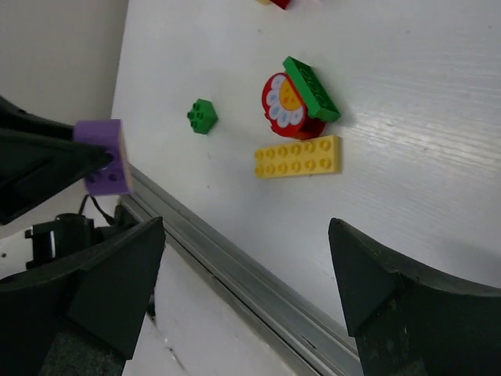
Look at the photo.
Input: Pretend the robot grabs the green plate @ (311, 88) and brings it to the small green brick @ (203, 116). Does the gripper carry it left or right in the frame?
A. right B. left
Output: B. left
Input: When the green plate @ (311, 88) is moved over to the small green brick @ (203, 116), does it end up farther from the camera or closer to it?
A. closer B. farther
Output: B. farther
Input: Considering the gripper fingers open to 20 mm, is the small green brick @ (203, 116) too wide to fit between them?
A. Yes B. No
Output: A. Yes
